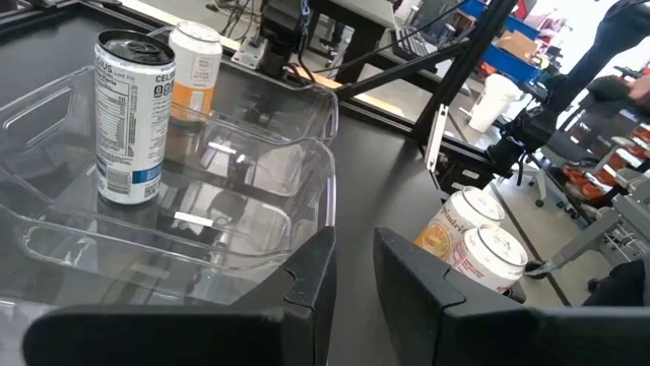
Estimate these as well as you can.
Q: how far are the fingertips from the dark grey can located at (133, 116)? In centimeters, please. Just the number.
23.8
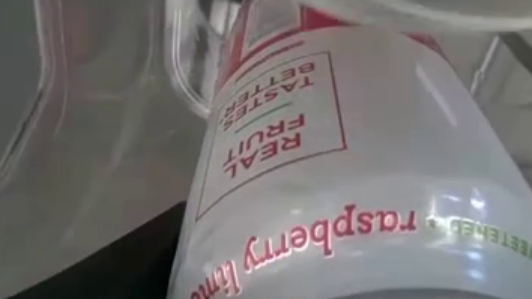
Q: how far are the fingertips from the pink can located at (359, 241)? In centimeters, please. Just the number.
4.5
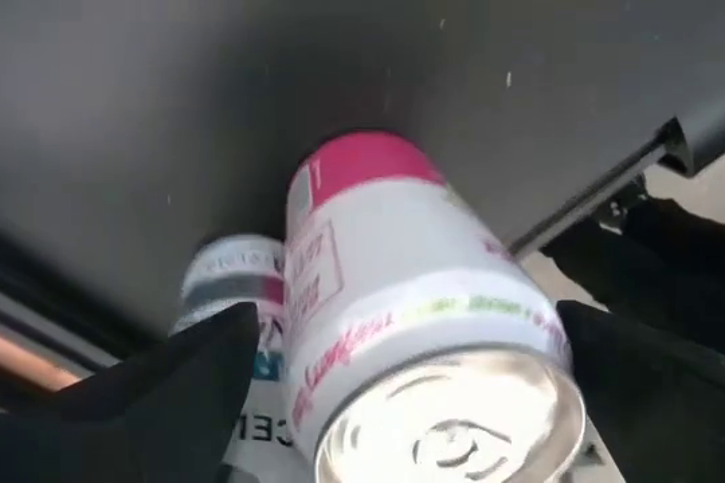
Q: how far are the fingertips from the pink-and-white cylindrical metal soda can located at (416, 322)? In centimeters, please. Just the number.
3.1
